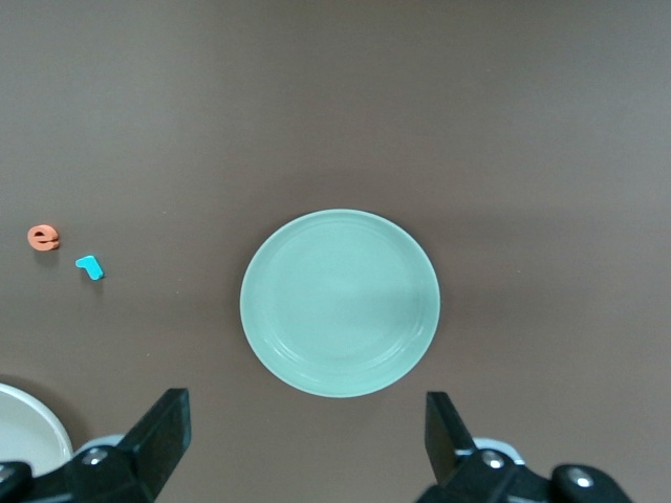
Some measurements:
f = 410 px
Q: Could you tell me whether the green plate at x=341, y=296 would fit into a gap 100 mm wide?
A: no
